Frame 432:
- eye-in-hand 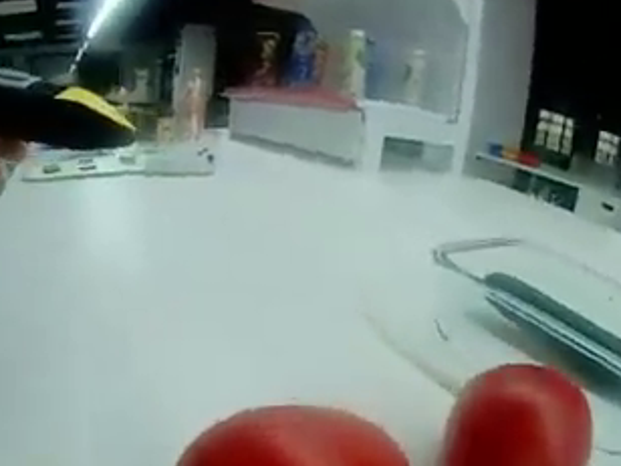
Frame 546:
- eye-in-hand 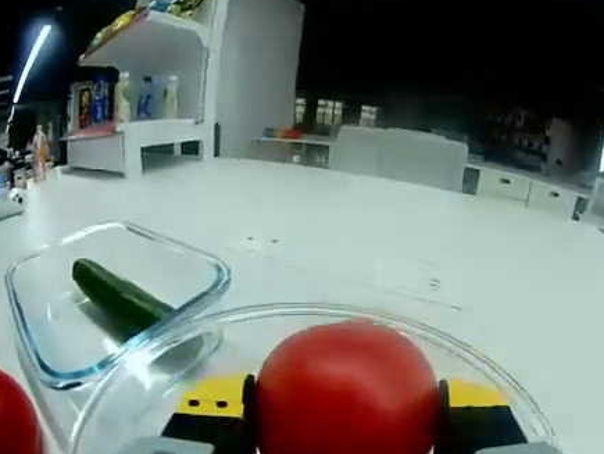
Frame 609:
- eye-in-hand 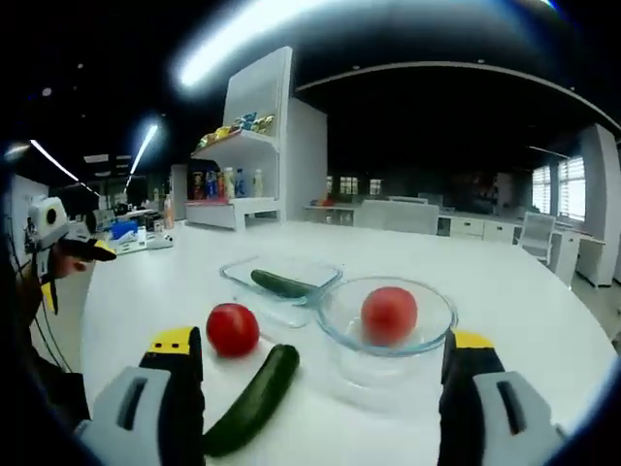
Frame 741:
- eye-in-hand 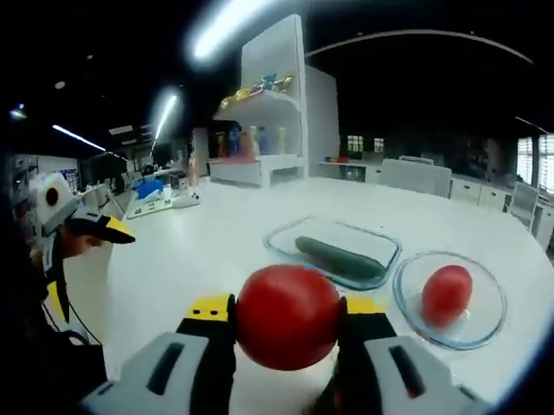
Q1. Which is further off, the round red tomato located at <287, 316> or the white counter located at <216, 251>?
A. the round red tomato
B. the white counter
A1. B.

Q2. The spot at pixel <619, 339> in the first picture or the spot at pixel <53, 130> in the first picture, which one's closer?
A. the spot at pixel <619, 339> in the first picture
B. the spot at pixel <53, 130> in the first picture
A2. B.

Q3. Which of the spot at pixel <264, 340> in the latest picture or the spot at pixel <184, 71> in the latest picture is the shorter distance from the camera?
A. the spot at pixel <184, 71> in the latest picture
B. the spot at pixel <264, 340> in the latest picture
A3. B.

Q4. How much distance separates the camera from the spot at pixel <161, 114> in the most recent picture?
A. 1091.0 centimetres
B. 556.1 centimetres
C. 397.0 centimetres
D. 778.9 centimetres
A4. C.

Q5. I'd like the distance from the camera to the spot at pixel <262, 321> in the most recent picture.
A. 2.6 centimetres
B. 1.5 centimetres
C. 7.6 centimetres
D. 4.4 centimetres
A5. C.

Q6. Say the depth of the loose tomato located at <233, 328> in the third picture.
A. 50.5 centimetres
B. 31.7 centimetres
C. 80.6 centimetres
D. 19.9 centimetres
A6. D.

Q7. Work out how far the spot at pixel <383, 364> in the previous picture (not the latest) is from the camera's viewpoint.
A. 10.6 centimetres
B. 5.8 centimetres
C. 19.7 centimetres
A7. C.

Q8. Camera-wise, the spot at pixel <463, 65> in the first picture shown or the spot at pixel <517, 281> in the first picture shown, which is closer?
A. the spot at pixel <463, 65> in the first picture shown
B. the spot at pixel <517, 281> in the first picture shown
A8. B.

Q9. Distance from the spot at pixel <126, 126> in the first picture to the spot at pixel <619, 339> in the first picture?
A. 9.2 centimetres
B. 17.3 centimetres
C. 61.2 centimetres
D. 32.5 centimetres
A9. D.

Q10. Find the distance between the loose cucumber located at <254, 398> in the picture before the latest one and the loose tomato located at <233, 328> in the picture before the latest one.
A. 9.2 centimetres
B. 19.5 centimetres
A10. A.

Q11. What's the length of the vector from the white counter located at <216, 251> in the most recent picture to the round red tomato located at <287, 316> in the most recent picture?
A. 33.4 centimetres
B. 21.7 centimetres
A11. A.

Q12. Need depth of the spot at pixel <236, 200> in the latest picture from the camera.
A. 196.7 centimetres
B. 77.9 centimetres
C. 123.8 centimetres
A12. B.

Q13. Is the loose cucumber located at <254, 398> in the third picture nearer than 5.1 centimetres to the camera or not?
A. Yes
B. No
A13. B.

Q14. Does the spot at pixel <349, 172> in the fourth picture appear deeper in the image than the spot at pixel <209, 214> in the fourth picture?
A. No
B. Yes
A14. B.

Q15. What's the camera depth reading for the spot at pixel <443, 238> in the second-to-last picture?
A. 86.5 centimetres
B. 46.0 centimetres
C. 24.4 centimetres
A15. A.

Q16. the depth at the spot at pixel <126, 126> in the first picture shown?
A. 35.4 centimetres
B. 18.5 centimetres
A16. B.

